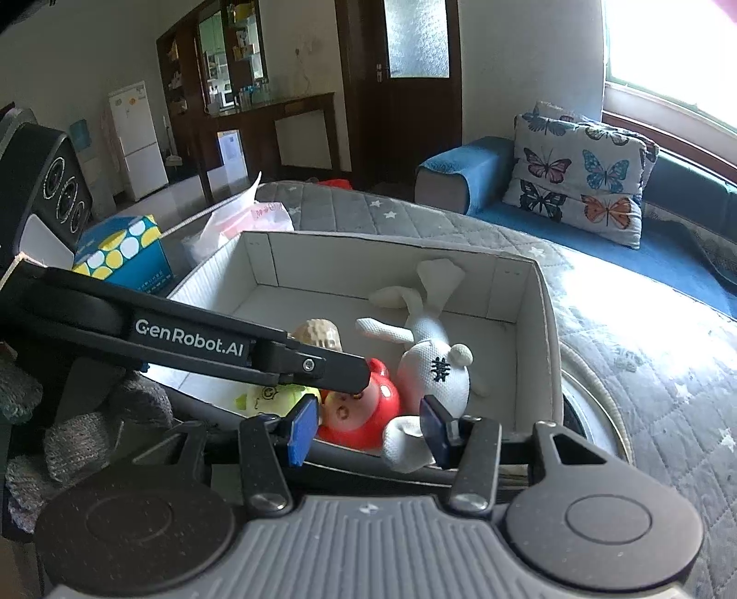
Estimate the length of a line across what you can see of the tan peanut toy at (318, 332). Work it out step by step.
True size ≈ 3.2 cm
Edges: (297, 327), (339, 337)
Size in the image = √((339 - 297)² + (337 - 327)²) = 43 px
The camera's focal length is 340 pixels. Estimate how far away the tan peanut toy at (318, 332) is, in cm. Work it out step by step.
Depth = focal length · true size / size in the image = 340 · 3.2 / 43 = 25.3 cm
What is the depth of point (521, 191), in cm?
123.3
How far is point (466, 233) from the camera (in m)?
0.435
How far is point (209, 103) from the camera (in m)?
3.178
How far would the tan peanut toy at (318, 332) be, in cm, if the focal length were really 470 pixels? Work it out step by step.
Depth = focal length · true size / size in the image = 470 · 3.2 / 43 = 35.0 cm
